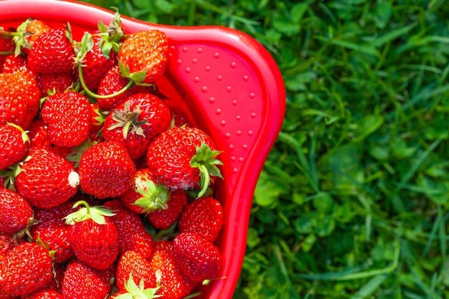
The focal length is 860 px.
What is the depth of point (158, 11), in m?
0.558
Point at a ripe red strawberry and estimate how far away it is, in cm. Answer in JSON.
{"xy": [183, 158], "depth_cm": 43.2}
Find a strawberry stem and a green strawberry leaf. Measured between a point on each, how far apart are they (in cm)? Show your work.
Strawberry stem: pixel (100, 95), depth ≈ 44.9 cm
Green strawberry leaf: pixel (206, 165), depth ≈ 43.9 cm
Offset in the image plane ≈ 6.6 cm
Depth offset = 44.9 - 43.9 = 1.0 cm
Straight-line distance = sqrt(offset in the image plane^2 + depth offset^2) = sqrt(6.6^2 + 1.0^2) = 6.7 cm
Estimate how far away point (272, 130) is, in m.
0.462
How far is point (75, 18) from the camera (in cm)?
46.7
